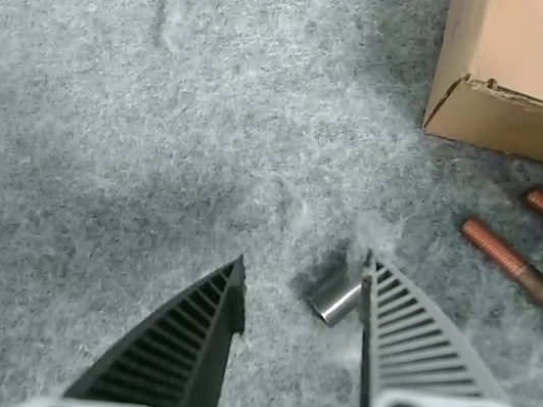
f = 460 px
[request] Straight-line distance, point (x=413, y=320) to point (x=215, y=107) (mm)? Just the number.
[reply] 147
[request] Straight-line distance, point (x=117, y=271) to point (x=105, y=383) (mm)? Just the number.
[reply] 117
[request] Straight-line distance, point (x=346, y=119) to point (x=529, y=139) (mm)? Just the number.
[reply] 75
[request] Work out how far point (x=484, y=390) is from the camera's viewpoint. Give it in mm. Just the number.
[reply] 82
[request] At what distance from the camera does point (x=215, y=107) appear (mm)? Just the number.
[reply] 217
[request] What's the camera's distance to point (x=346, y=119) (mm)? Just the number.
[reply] 214
